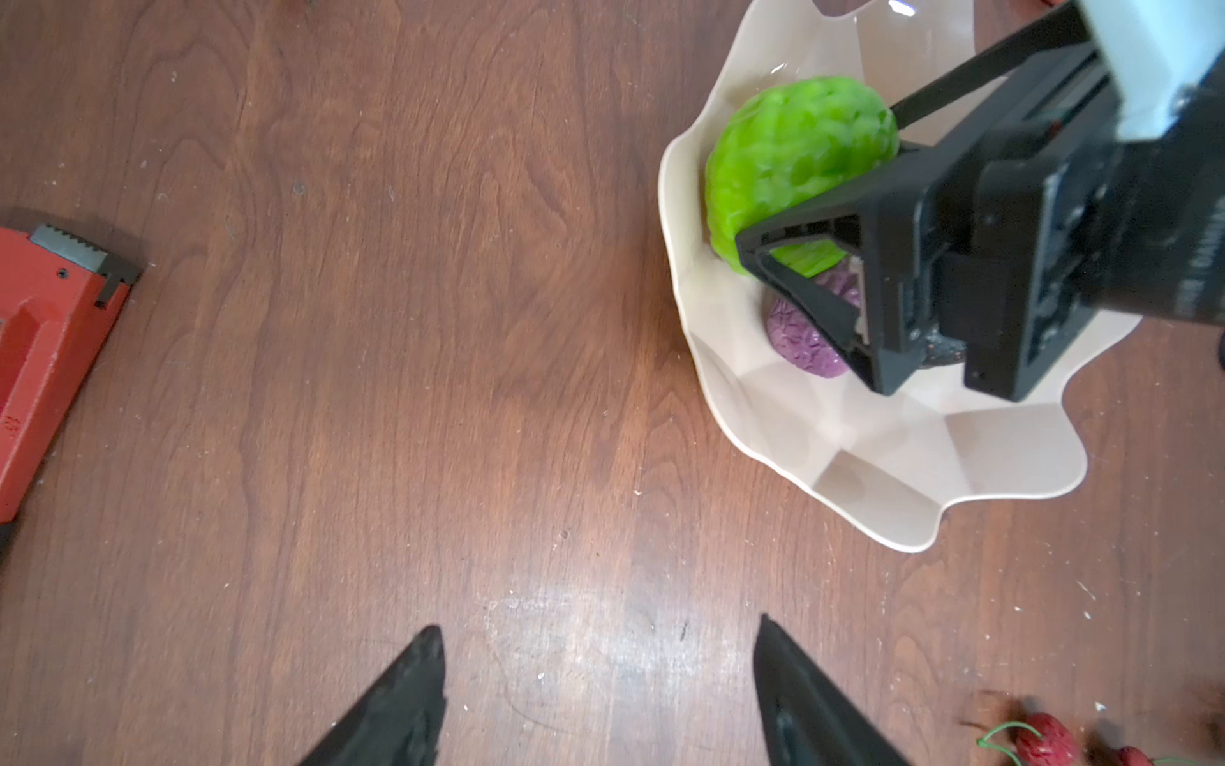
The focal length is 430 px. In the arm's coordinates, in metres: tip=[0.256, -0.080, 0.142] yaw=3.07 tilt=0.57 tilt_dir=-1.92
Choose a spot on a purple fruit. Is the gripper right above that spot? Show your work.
Purple fruit: pixel (797, 341)
Spot straight below the gripper: (555, 521)
Error right in the image ≈ 0.123 m
Error up in the image ≈ 0.086 m
Image right, in the arm's axes = (cos(yaw), sin(yaw)) = (cos(3.07), sin(3.07)) = (-0.997, 0.072)
Image up, in the arm's axes = (-sin(yaw), cos(yaw)) = (-0.072, -0.997)
Move = error right * image right + error up * image up = 0.123 * (-0.997, 0.072) + 0.086 * (-0.072, -0.997) = (-0.129, -0.077) m
Goal = tip + move = (0.256, -0.080) + (-0.129, -0.077) = (0.127, -0.157) m
Length of the move = sqrt((-0.129)^2 + (-0.077)^2) = 0.150 m
Lined up (within 0.02 m)? 0.150 >= 0.02, so no
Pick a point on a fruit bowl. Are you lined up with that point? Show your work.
Fruit bowl: pixel (908, 453)
Spot straight below the gripper: (555, 521)
Error right in the image ≈ 0.184 m
Error up in the image ≈ 0.031 m
Image right, in the arm's axes = (cos(yaw), sin(yaw)) = (cos(3.07), sin(3.07)) = (-0.997, 0.072)
Image up, in the arm's axes = (-sin(yaw), cos(yaw)) = (-0.072, -0.997)
Move = error right * image right + error up * image up = 0.184 * (-0.997, 0.072) + 0.031 * (-0.072, -0.997) = (-0.186, -0.018) m
Goal = tip + move = (0.256, -0.080) + (-0.186, -0.018) = (0.070, -0.098) m
Length of the move = sqrt((-0.186)^2 + (-0.018)^2) = 0.187 m
Lined up (within 0.02 m)? 0.187 >= 0.02, so no
